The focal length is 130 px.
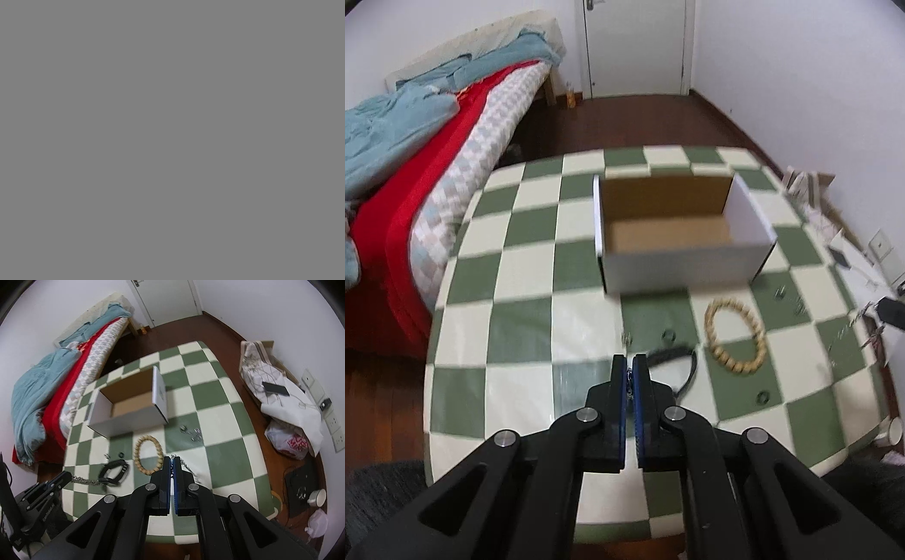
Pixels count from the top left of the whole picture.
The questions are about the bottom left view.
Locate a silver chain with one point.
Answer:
[85, 481]

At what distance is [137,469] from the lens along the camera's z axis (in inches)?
10.29

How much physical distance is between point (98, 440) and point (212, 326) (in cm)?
185.8

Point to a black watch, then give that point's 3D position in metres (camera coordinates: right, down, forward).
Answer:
(114, 472), at (-0.131, 0.105, 0.274)

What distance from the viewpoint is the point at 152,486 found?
7.8 cm

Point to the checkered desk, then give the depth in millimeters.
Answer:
[215, 409], 271 millimeters

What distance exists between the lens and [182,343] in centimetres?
124.8

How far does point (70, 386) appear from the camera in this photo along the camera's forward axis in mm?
546

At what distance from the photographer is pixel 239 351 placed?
3.180 ft

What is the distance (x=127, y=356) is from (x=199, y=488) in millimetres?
1799

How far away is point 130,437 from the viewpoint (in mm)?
304

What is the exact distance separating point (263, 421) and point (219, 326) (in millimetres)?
1416

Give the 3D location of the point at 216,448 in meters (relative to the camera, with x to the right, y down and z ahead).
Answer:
(0.083, 0.041, 0.234)

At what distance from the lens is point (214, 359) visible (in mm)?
346

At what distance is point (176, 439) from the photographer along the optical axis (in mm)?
267

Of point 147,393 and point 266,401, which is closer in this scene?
point 147,393

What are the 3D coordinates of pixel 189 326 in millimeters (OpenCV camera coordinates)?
(254, -1388, 1458)

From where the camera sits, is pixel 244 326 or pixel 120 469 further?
pixel 244 326

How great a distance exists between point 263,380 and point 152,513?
721 mm

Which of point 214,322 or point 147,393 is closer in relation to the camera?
point 147,393
